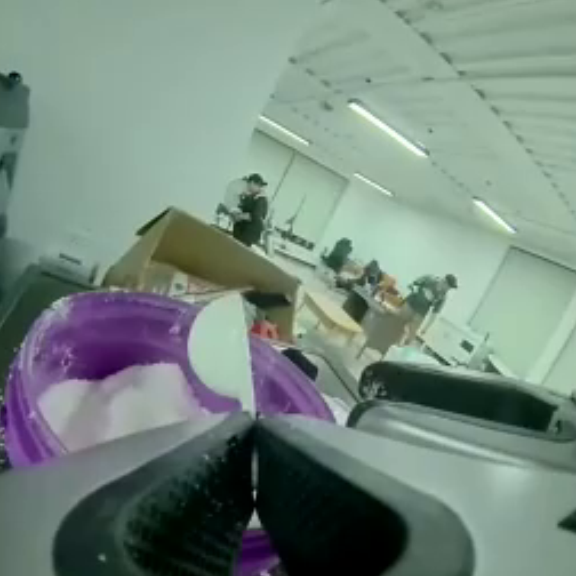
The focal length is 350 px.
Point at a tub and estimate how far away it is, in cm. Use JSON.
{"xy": [72, 364], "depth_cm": 19.5}
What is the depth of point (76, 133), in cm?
119.9
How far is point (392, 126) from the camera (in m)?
3.27
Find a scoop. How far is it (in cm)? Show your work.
Pixel: (218, 348)
Endpoints: (216, 296), (222, 395)
Size in pixels = √((222 − 216)² + (395 − 296)²) = 99 px
Real size ≈ 4.2 cm
Depth = focal length × real size ÷ size in pixels = 350 × 4.2 ÷ 99 = 14.8 cm
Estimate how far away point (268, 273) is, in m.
1.19
